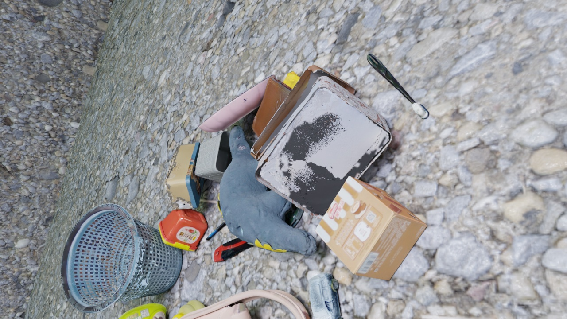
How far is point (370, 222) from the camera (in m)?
0.50
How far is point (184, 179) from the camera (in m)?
0.92
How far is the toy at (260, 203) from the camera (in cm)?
72.9
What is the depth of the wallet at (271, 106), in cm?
76.1
